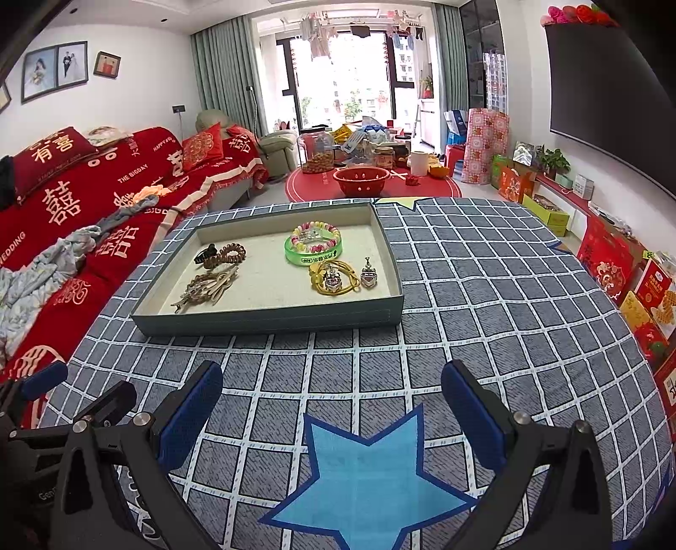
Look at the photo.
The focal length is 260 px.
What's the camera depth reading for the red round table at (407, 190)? Looks like 0.824 metres.
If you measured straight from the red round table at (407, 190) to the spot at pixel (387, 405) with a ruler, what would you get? Around 0.808 metres, point to point.
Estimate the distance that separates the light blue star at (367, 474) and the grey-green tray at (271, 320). That's roughly 0.149 metres.
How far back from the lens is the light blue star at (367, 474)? Approximately 0.135 metres.
